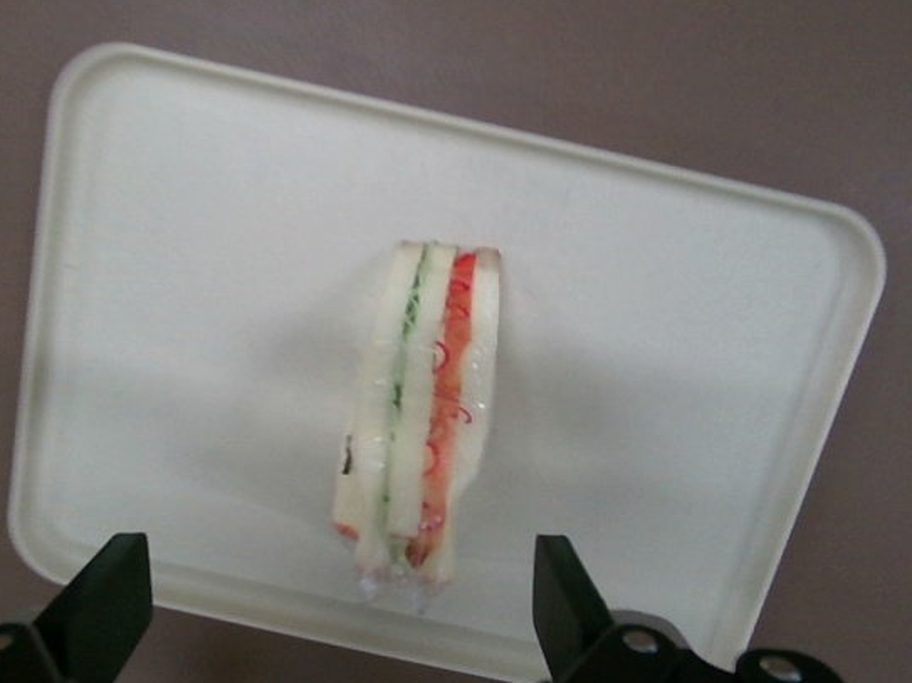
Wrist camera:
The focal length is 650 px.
Comparing the cream tray at (x=192, y=346) with the sandwich at (x=417, y=430) by longest dimension, the larger is the cream tray.
From the image, the width of the cream tray at (x=192, y=346) is estimated at 273 mm.
To grasp the sandwich at (x=417, y=430), the gripper must open about 53 mm.
